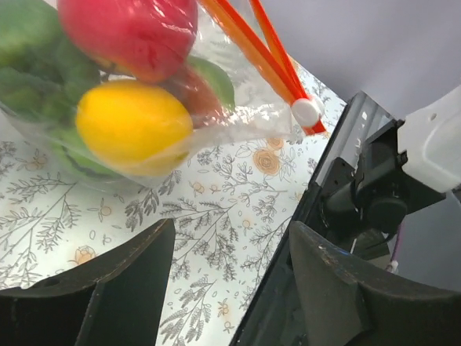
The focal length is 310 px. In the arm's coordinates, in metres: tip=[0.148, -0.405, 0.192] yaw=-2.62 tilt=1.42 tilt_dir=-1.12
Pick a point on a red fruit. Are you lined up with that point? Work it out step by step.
Red fruit: pixel (144, 37)
Going straight down, the gripper lands at: (153, 293)
Offset right in the image: about -0.058 m
Offset up in the image: about 0.107 m
Image right, in the arm's axes = (cos(yaw), sin(yaw)) = (cos(-2.62), sin(-2.62)) = (-0.867, -0.498)
Image up, in the arm's axes = (-sin(yaw), cos(yaw)) = (0.498, -0.867)
Move = offset right * image right + offset up * image up = -0.058 * (-0.867, -0.498) + 0.107 * (0.498, -0.867) = (0.104, -0.064) m
New position = tip + move = (0.148, -0.405) + (0.104, -0.064) = (0.252, -0.469) m
Length of the move = sqrt(0.104^2 + (-0.064)^2) = 0.122 m
Lined up (within 0.02 m)? 0.122 >= 0.02, so no
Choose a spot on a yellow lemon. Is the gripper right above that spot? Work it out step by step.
Yellow lemon: pixel (131, 121)
Going straight down, the gripper lands at: (153, 293)
Offset right in the image: about -0.054 m
Offset up in the image: about 0.076 m
Image right, in the arm's axes = (cos(yaw), sin(yaw)) = (cos(-2.62), sin(-2.62)) = (-0.867, -0.498)
Image up, in the arm's axes = (-sin(yaw), cos(yaw)) = (0.498, -0.867)
Move = offset right * image right + offset up * image up = -0.054 * (-0.867, -0.498) + 0.076 * (0.498, -0.867) = (0.085, -0.039) m
New position = tip + move = (0.148, -0.405) + (0.085, -0.039) = (0.233, -0.444) m
Length of the move = sqrt(0.085^2 + (-0.039)^2) = 0.094 m
Lined up (within 0.02 m)? 0.094 >= 0.02, so no
